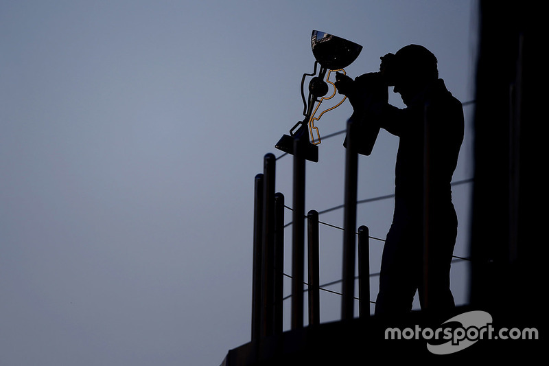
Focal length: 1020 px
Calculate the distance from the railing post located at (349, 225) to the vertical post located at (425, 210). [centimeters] roughly 37 centimeters
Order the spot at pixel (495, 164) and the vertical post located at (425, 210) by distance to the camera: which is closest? the vertical post located at (425, 210)
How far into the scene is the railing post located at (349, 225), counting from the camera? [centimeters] roughly 484 centimeters
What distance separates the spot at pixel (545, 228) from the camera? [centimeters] roughly 445 centimeters
